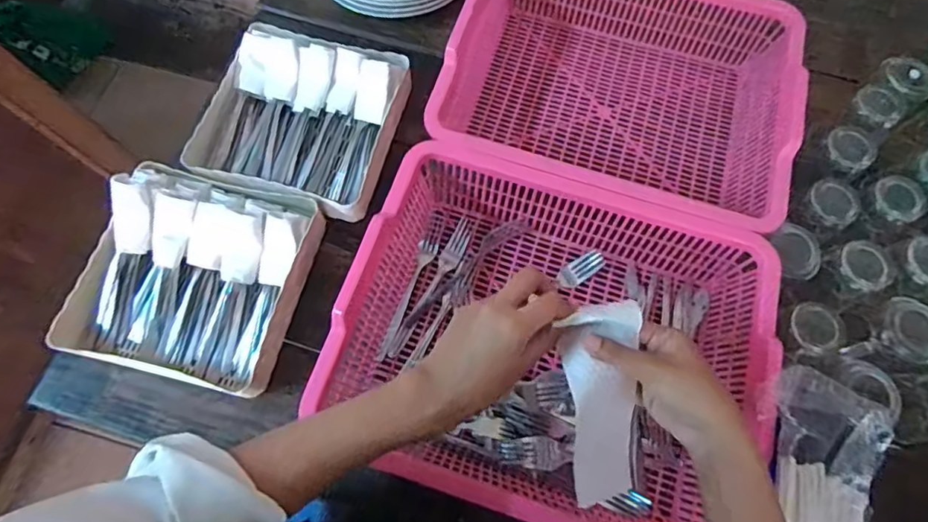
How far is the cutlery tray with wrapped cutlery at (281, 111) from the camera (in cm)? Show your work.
Edges: (217, 88), (391, 144)
Physical span ≈ 22.0 cm
Span in pixels = √((391 − 217)² + (144 − 88)²) = 183 px
Focal length ≈ 560 px
Depth = focal length × physical span / span in pixels = 560 × 22.0 / 183 = 67.3 cm
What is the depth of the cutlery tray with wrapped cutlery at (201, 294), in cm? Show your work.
Edges: (88, 259), (295, 310)
Physical span ≈ 22.5 cm
Span in pixels = √((295 − 88)² + (310 − 259)²) = 213 px
Depth = focal length × physical span / span in pixels = 560 × 22.5 / 213 = 59.2 cm
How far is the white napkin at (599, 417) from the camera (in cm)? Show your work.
Edges: (596, 304), (617, 498)
Physical span ≈ 14.4 cm
Span in pixels = √((617 − 596)² + (498 − 304)²) = 195 px
Depth = focal length × physical span / span in pixels = 560 × 14.4 / 195 = 41.4 cm
